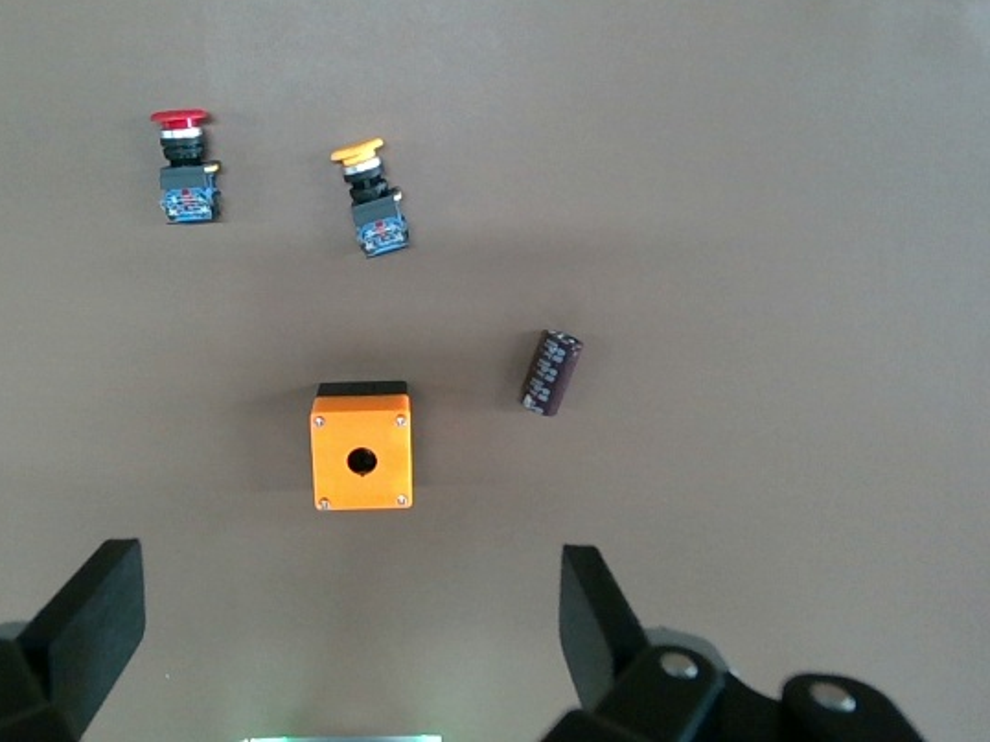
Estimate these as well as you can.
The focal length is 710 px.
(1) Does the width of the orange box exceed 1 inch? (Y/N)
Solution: Y
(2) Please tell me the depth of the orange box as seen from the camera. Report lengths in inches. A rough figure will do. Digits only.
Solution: 21
